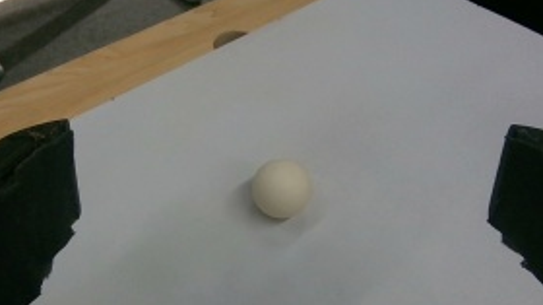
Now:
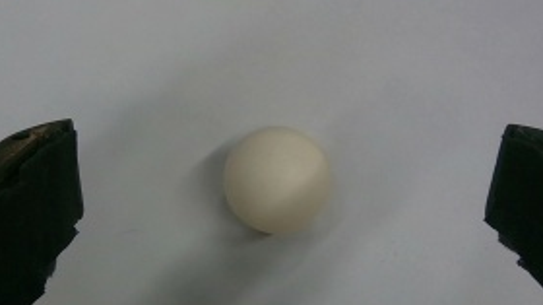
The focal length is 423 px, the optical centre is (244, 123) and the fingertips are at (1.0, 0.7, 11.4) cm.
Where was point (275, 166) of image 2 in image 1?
[277, 176]
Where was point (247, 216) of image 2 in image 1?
[263, 208]
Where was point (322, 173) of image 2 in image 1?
[305, 183]
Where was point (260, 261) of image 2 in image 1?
[270, 238]
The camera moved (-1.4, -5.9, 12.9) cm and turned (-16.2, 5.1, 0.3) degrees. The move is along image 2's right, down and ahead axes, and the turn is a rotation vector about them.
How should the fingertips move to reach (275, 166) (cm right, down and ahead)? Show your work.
Same point in image 1: (277, 176)
Lens distortion: small
Corrected for the turn = (277, 176) rotated by (16.2, -5.1, -0.3) degrees = (239, 55)
Disparity in y = 55 - 166 = -111 px
Pixels from centre = 55 - 123 = -68 px
Depth = (focal length * move down - pixels from centre * move ahead) / disparity = (423 * (-5.9) - (-68) * 12.9) / (-111) = (-2495.7 - (-877.2)) / (-111) = -1618.5 / (-111) = 14.6 cm
Right of the camera = (x - centre x) * depth / focal length = (275 - 244) * 14.6 / 423 = 1.1 cm
Down from the camera = (y - centre y) * depth / focal length = (166 - 123) * 14.6 / 423 = 1.5 cm
From the fingertips = (right, down, depth) - fingertips = (1.1, 1.5, 14.6) - (1.0, 0.7, 11.4) = (0.1, 0.8, 3.2) cm
Is that point where the fingertips would close? no
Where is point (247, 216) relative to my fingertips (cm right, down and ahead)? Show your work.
Same point in image 1: (263, 208)
Lens distortion: small
Corrected for the turn = (263, 208) rotated by (16.2, -5.1, -0.3) degrees = (225, 87)
Disparity in y = 87 - 216 = -129 px
Pixels from centre = 87 - 123 = -36 px
Depth = (focal length * move down - pixels from centre * move ahead) / disparity = (423 * (-5.9) - (-36) * 12.9) / (-129) = (-2495.7 - (-464.4)) / (-129) = -2031.3 / (-129) = 15.7 cm
Right of the camera = (x - centre x) * depth / focal length = (247 - 244) * 15.7 / 423 = 0.1 cm
Down from the camera = (y - centre y) * depth / focal length = (216 - 123) * 15.7 / 423 = 3.5 cm
From the fingertips = (right, down, depth) - fingertips = (0.1, 3.5, 15.7) - (1.0, 0.7, 11.4) = (-0.9, 2.8, 4.3) cm
Is that point where the fingertips would close? no
